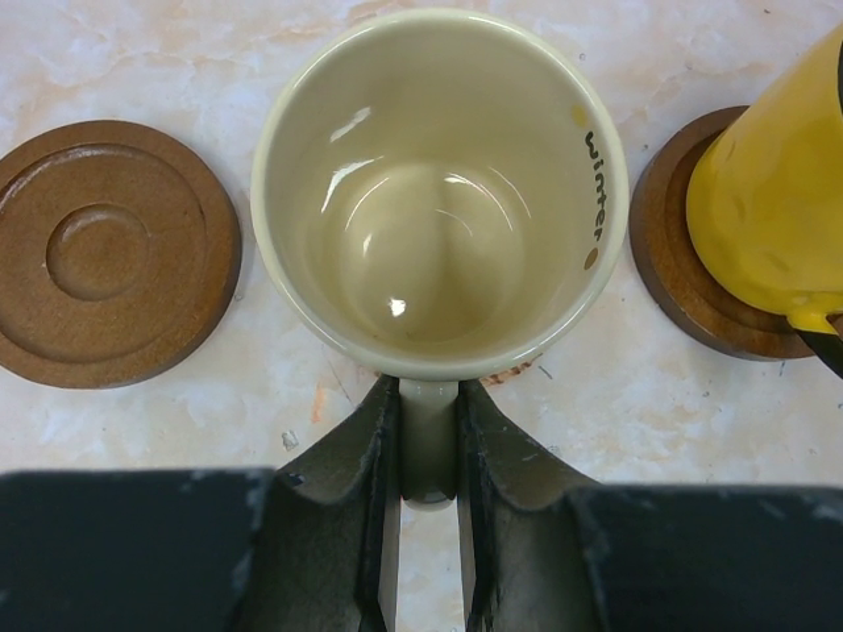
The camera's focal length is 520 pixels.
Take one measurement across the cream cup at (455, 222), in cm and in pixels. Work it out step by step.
Real size ≈ 7.6 cm
Edges: (341, 35), (537, 355)
Size in pixels = √((537 - 341)² + (355 - 35)²) = 375 px
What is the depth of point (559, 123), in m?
0.114
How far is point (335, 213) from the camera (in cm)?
13.3
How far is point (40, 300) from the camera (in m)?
0.198
